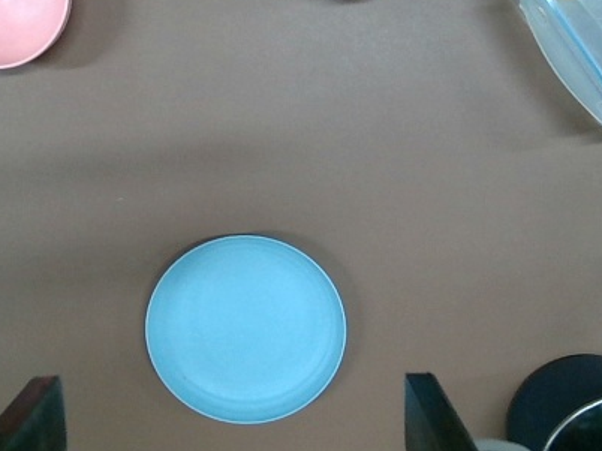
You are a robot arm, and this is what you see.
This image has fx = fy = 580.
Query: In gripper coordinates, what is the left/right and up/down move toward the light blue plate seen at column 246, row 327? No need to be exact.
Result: left 15mm, down 151mm
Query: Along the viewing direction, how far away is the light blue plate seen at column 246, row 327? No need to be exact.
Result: 599mm
